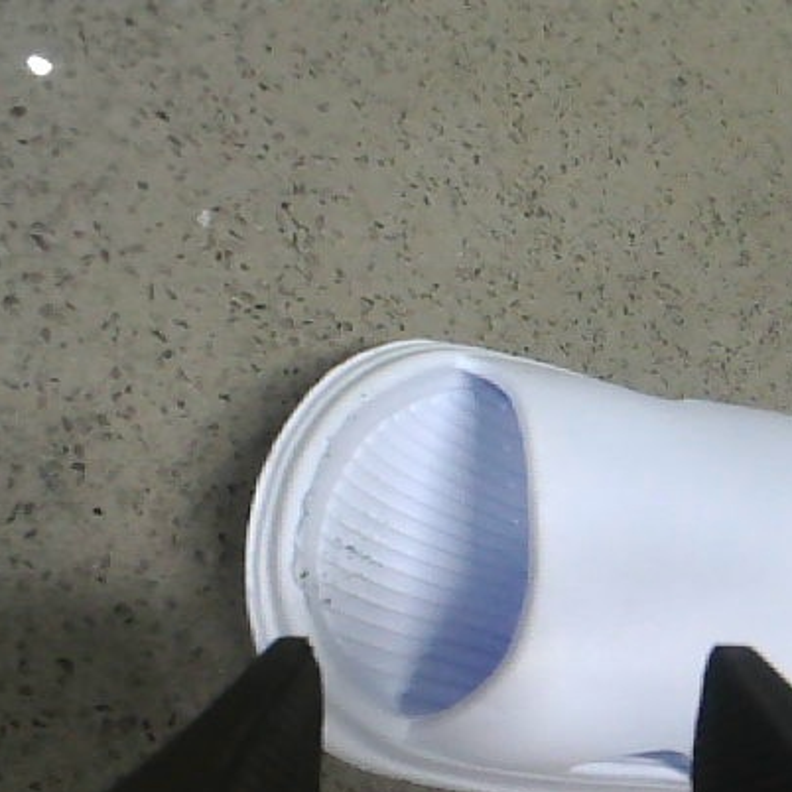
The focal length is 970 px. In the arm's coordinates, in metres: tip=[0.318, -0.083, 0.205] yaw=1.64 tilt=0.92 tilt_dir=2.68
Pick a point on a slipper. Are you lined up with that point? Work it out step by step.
Slipper: pixel (511, 550)
Where the gripper would land if lowered vertically: (236, 752)
Offset right in the picture ≈ 0.037 m
Offset up in the picture ≈ 0.039 m
Picture right, in the arm's axes = (cos(yaw), sin(yaw)) = (cos(1.64), sin(1.64)) = (-0.069, 0.998)
Picture up, in the arm's axes = (-sin(yaw), cos(yaw)) = (-0.998, -0.069)
Move = offset right * picture right + offset up * picture up = 0.037 * (-0.069, 0.998) + 0.039 * (-0.998, -0.069) = (-0.041, 0.034) m
New position = tip + move = (0.318, -0.083) + (-0.041, 0.034) = (0.277, -0.049) m
Length of the move = sqrt((-0.041)^2 + 0.034^2) = 0.053 m
Lined up (within 0.02 m)? 0.053 >= 0.02, so no
